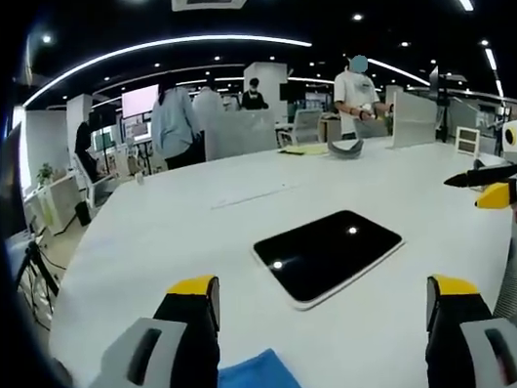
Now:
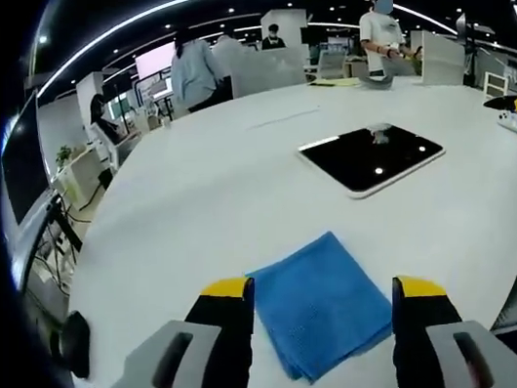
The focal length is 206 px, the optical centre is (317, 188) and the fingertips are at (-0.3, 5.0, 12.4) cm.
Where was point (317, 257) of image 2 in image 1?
[259, 372]
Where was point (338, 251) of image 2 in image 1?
[277, 368]
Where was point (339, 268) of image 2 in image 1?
[279, 384]
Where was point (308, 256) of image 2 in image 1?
[252, 369]
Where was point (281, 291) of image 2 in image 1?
out of view
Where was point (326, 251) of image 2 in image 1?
[266, 367]
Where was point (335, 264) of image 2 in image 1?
[274, 380]
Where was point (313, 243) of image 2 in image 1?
[255, 359]
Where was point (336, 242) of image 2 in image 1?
[276, 360]
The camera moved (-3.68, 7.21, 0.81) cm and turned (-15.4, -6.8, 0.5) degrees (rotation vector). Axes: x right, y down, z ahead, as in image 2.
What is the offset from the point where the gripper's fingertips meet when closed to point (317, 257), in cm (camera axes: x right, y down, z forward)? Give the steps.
Match in image 1: (259, 372)
Lens distortion: too large to triangulate
Estimated depth ≈ 17.0 cm
Right of the camera ≈ 0.0 cm
Down from the camera ≈ 5.9 cm
From the fingertips = (right, down, depth) - fingertips = (0.0, 5.9, 17.0) - (-0.3, 5.0, 12.4) = (0.3, 0.9, 4.6) cm
Between the fingers? no
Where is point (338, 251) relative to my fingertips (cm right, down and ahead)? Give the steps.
Match in image 1: (277, 368)
Lens distortion: too large to triangulate
Estimated depth ≈ 17.3 cm
Right of the camera ≈ 1.8 cm
Down from the camera ≈ 5.5 cm
From the fingertips = (right, down, depth) - fingertips = (1.8, 5.5, 17.3) - (-0.3, 5.0, 12.4) = (2.1, 0.5, 4.9) cm
Between the fingers? no
